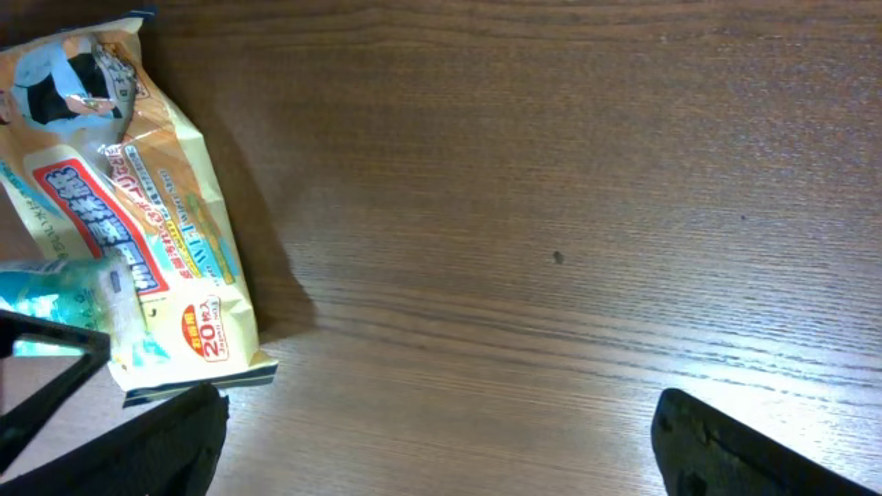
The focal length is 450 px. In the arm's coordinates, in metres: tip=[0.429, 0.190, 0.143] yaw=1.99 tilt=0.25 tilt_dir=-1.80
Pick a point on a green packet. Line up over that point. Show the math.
Green packet: pixel (65, 291)
Going straight down, the gripper lands at: (494, 237)
Error right in the picture: about -0.221 m
Error up in the picture: about -0.030 m
Picture right, in the arm's axes = (cos(yaw), sin(yaw)) = (cos(1.99), sin(1.99)) = (-0.407, 0.913)
Picture up, in the arm's axes = (-sin(yaw), cos(yaw)) = (-0.913, -0.407)
Move = error right * picture right + error up * picture up = -0.221 * (-0.407, 0.913) + (-0.030) * (-0.913, -0.407) = (0.117, -0.190) m
New position = tip + move = (0.429, 0.190) + (0.117, -0.190) = (0.546, 0.000) m
Distance to move = sqrt(0.117^2 + (-0.190)^2) = 0.223 m
Lined up to begin with (within 0.02 m)? 0.223 >= 0.02, so no
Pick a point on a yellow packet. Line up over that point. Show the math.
Yellow packet: pixel (108, 179)
Going straight down, the gripper lands at: (494, 237)
Error right in the picture: about -0.192 m
Error up in the picture: about 0.029 m
Picture right, in the arm's axes = (cos(yaw), sin(yaw)) = (cos(1.99), sin(1.99)) = (-0.407, 0.913)
Picture up, in the arm's axes = (-sin(yaw), cos(yaw)) = (-0.913, -0.407)
Move = error right * picture right + error up * picture up = -0.192 * (-0.407, 0.913) + 0.029 * (-0.913, -0.407) = (0.052, -0.187) m
New position = tip + move = (0.429, 0.190) + (0.052, -0.187) = (0.481, 0.003) m
Distance to move = sqrt(0.052^2 + (-0.187)^2) = 0.194 m
Lined up to begin with (within 0.02 m)? 0.194 >= 0.02, so no
